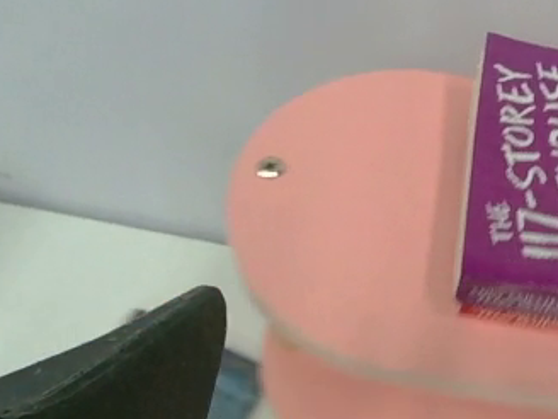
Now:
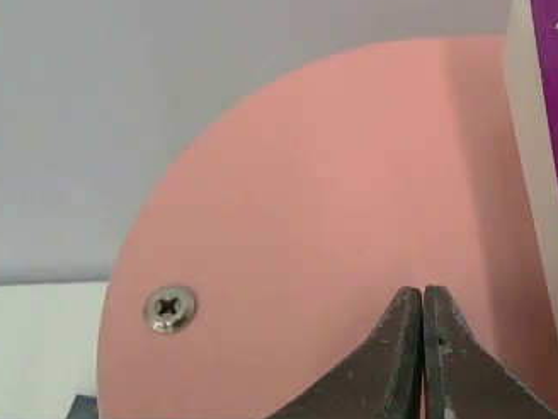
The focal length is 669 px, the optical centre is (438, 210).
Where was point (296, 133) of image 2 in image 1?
[355, 103]
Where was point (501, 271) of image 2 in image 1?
[444, 188]
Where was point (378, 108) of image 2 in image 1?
[402, 100]
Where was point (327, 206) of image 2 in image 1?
[362, 140]
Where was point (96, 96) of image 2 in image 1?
[221, 85]
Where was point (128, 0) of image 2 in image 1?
[264, 25]
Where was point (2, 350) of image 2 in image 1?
[87, 265]
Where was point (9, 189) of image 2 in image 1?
[135, 142]
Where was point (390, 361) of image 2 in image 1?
on the gripper
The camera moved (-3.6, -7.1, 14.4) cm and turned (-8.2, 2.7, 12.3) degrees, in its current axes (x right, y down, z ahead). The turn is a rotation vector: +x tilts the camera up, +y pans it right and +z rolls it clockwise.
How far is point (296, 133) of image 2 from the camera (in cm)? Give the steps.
In image 1: (355, 103)
Lens distortion: small
Without the rotation = (355, 103) rotated by (8.2, -2.7, -12.3) degrees = (287, 26)
Shift in y = 26 - 133 = -107 px
Pixels from centre = 26 - 210 = -184 px
Depth = (focal length * move down - pixels from centre * move ahead) / shift = (669 * (-7.1) - (-184) * 14.4) / (-107) = (-4749.9 - (-2649.6)) / (-107) = -2100.3 / (-107) = 19.6 cm
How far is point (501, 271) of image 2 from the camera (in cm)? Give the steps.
In image 1: (444, 188)
Lens distortion: small
Without the rotation = (444, 188) rotated by (8.2, -2.7, -12.3) degrees = (397, 94)
Shift in y = 94 - 271 = -177 px
Pixels from centre = 94 - 210 = -116 px
Depth = (focal length * move down - pixels from centre * move ahead) / shift = (669 * (-7.1) - (-116) * 14.4) / (-177) = (-4749.9 - (-1670.4)) / (-177) = -3079.5 / (-177) = 17.4 cm
